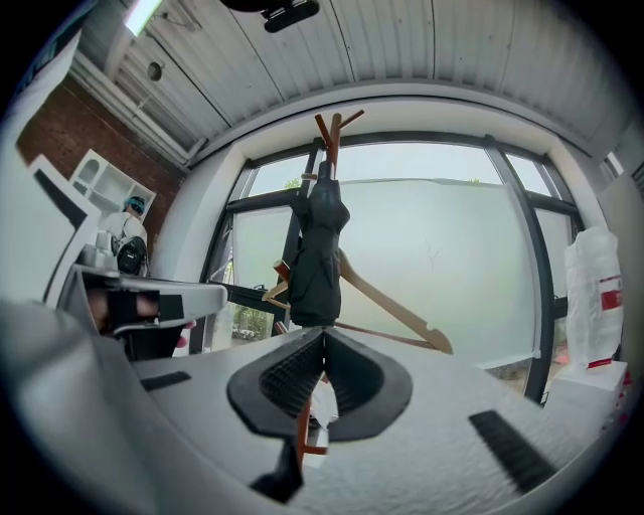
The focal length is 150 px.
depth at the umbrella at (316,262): 0.190 m
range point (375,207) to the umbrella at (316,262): 0.883 m
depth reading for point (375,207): 0.935 m
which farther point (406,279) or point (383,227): point (383,227)
